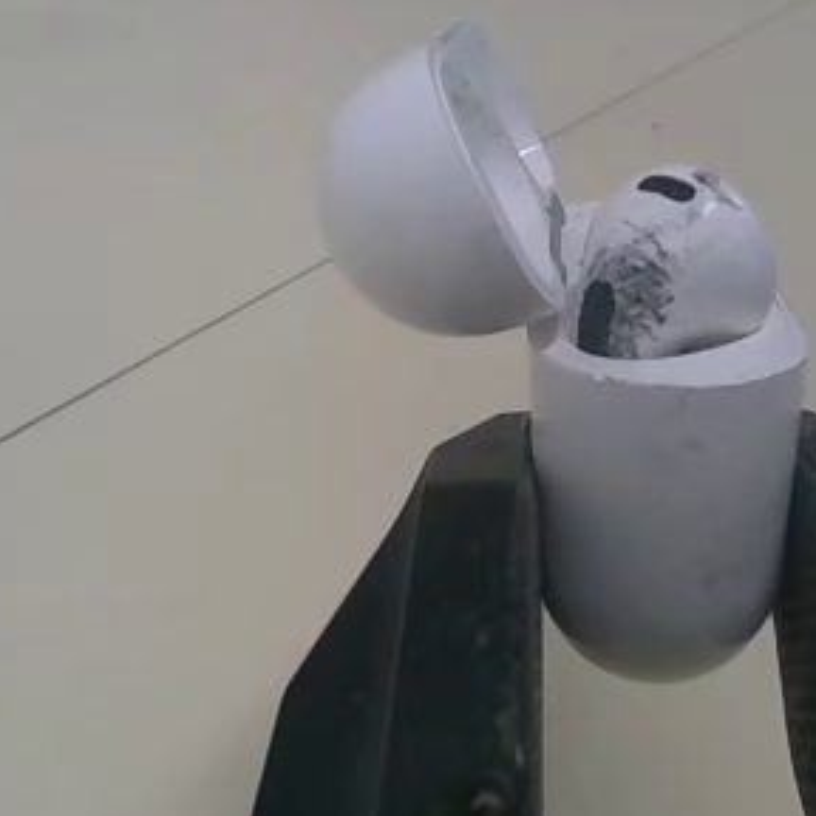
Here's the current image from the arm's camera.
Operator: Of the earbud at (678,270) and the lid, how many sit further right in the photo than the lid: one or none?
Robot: one
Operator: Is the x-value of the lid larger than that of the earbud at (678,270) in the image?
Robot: no
